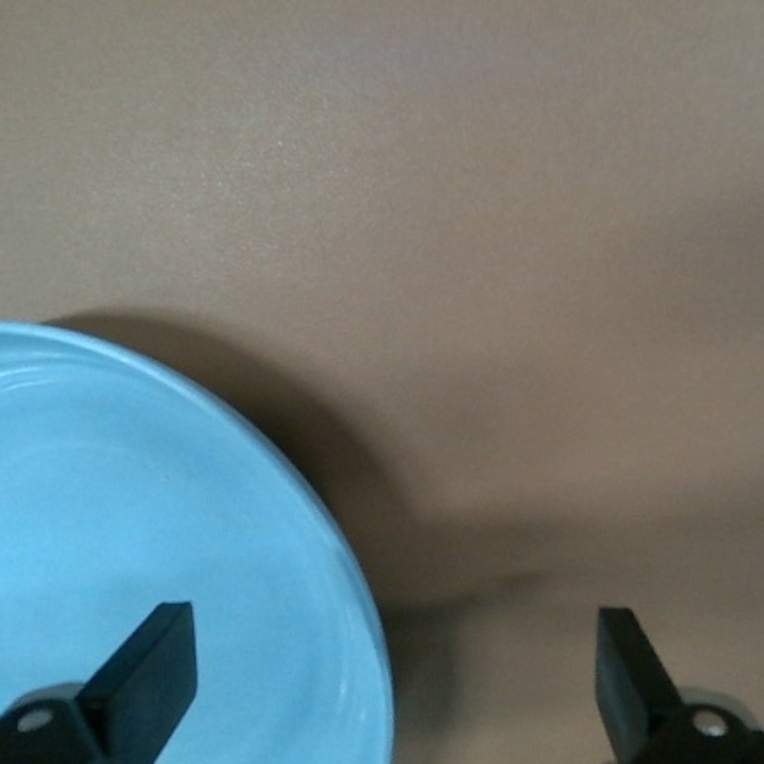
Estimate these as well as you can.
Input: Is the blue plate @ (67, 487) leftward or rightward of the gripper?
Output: left
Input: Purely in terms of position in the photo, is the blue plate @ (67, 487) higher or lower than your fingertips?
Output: Higher.
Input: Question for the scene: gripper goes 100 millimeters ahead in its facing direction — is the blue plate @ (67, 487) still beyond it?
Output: No.
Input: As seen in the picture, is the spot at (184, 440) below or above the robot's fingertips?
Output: Above.
